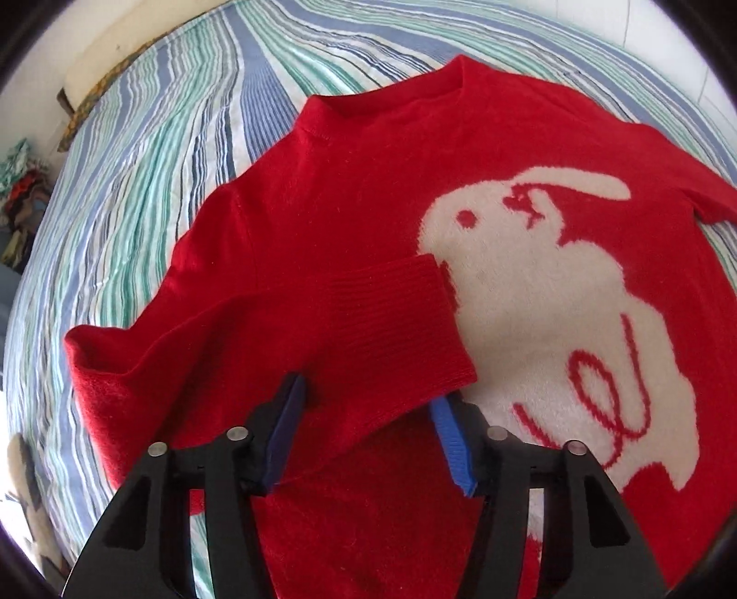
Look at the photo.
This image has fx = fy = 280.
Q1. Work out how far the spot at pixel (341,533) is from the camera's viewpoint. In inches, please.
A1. 3.4 in

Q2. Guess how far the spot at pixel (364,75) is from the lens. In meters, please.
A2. 0.199 m

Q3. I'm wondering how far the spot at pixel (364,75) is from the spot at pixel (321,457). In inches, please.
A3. 11.4 in

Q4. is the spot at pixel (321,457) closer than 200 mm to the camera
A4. yes

